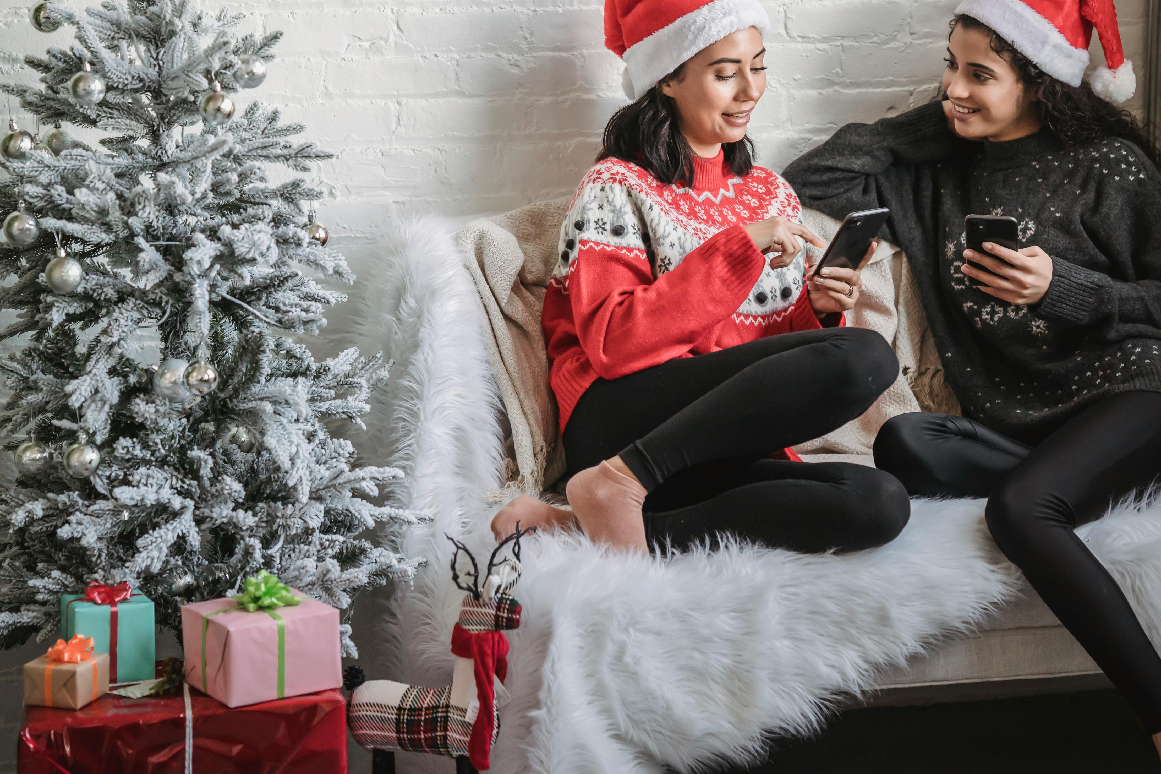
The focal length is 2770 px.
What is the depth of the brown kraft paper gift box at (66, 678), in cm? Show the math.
Endpoints: (23, 684), (109, 680)
Physical size: about 11.6 cm
Size in the image = sqrt((109 - 23)^2 + (684 - 680)^2) = 86 px
Depth = focal length * physical size / size in the image = 2770 * 11.6 / 86 = 373.6 cm
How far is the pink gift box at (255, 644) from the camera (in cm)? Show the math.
Endpoints: (183, 649), (341, 649)
Physical size: about 21.4 cm
Size in the image = 341 - 183 = 158 px
Depth = focal length * physical size / size in the image = 2770 * 21.4 / 158 = 375.2 cm
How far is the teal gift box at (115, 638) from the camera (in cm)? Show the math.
Endpoints: (131, 589), (131, 681)
Physical size: about 12.6 cm
Size in the image = 681 - 589 = 92 px
Depth = focal length * physical size / size in the image = 2770 * 12.6 / 92 = 379.4 cm
